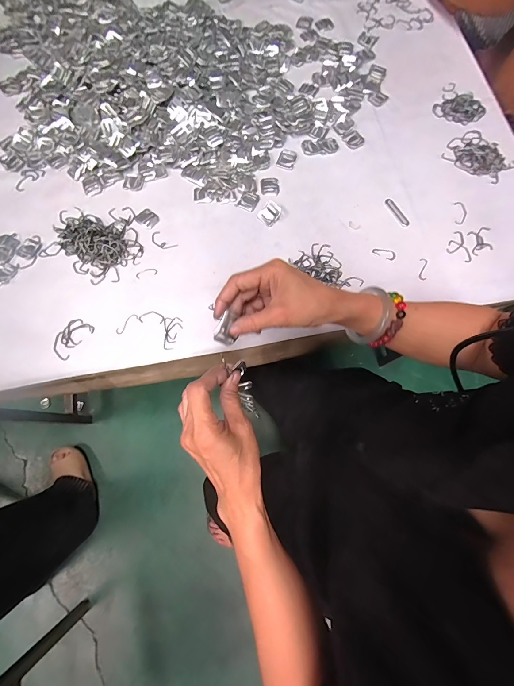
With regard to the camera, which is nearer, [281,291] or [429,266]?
[281,291]

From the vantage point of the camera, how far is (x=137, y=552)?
3.513ft

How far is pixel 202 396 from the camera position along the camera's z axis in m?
0.268

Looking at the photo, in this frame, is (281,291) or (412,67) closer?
(281,291)

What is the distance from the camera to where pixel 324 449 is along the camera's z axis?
440 mm

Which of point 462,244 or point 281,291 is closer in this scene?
point 281,291

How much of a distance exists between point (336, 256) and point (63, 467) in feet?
3.790

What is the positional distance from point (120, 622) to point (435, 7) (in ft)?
6.064

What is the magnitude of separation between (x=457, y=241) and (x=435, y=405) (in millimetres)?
307

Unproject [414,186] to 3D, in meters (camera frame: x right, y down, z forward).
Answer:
(0.268, -0.267, 0.528)

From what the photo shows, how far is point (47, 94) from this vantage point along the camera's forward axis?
22.15 inches

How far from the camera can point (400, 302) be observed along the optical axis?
327 mm

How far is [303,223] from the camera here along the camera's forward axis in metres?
0.512

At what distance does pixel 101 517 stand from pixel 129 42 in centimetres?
130.3

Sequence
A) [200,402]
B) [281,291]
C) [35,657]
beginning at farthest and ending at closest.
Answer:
[35,657], [281,291], [200,402]

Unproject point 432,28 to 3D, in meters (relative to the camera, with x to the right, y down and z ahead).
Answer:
(0.358, -0.641, 0.630)

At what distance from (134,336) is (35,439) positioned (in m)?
1.051

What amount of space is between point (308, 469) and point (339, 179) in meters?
0.478

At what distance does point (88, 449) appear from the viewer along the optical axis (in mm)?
1169

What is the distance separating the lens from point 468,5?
24.40 inches

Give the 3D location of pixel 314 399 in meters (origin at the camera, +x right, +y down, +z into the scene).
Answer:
(0.104, 0.101, 0.557)

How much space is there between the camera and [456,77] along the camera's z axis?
1.919ft

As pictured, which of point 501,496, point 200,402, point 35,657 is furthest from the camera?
point 35,657
